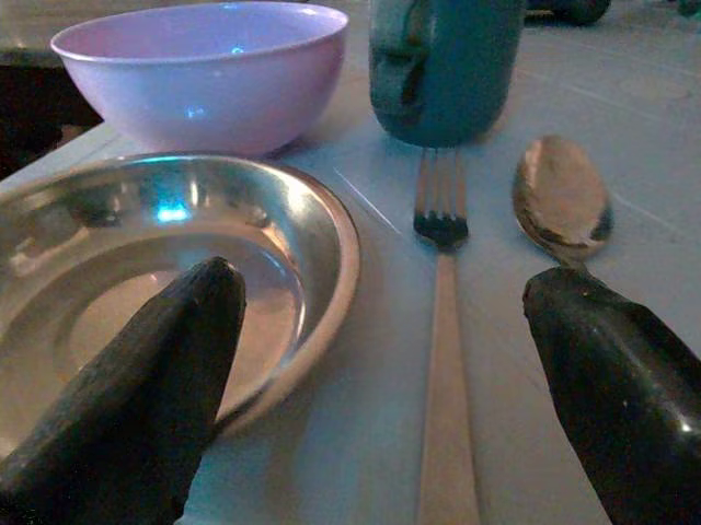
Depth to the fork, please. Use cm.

roughly 9.7 cm

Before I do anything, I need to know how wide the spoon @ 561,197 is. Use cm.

roughly 4.6 cm

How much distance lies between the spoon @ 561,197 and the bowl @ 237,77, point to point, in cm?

roughly 13.3 cm

